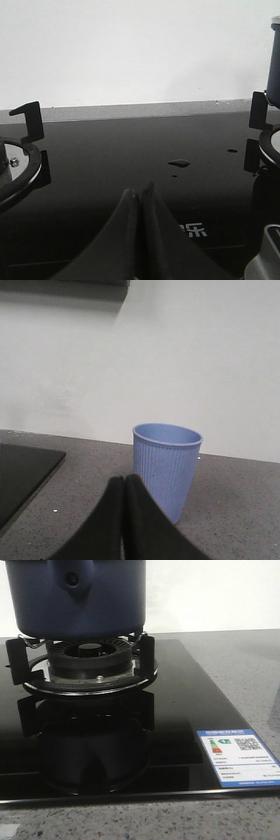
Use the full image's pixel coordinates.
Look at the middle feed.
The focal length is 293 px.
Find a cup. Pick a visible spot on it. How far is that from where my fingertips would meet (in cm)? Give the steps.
Where the fingertips would meet: pixel (129, 497), depth ≈ 11.7 cm
Cup: pixel (166, 469), depth ≈ 31.3 cm
Forward = object depth − fingertip depth = 31.3 − 11.7 = 19.6 cm
Right of the fingertips ≈ 4.1 cm
Down from the fingertips ≈ 2.4 cm
Straight-line distance = √(forward² + right² + down²) = √(19.6² + 4.1² + 2.4²) = 20.2 cm
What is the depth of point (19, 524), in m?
0.325
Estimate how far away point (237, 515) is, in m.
0.382
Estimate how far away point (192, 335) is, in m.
0.557
